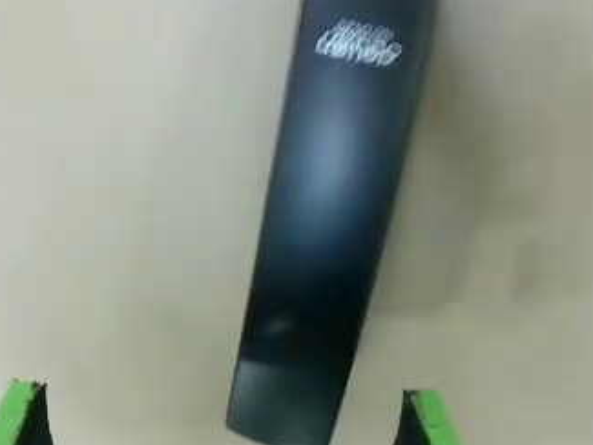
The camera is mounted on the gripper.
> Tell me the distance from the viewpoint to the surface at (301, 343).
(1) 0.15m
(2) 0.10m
(1) 0.15m
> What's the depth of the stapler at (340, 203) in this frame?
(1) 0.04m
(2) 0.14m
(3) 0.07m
(2) 0.14m
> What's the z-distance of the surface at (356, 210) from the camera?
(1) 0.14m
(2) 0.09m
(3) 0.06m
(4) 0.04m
(1) 0.14m
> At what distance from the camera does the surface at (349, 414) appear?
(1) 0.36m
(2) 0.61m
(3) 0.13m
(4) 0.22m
(4) 0.22m
